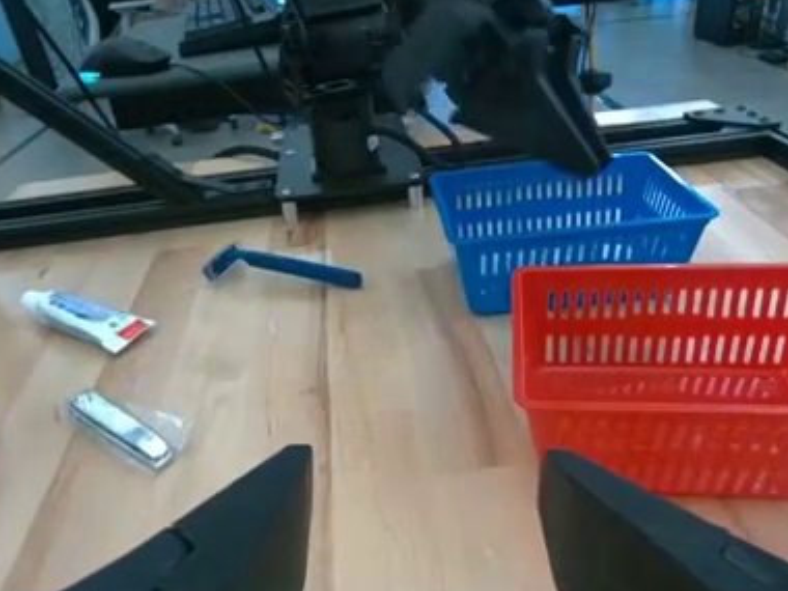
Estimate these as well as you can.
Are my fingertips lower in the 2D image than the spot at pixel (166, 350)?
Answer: Yes.
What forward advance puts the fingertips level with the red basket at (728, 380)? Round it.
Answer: Approx. 0.22 metres.
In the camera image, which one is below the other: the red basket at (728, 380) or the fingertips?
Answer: The fingertips appear below the red basket at (728, 380) in the camera image.
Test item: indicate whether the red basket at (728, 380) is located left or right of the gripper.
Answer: The answer is right.
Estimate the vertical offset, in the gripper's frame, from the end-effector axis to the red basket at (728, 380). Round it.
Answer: It's 0.07 metres down in the gripper's frame.
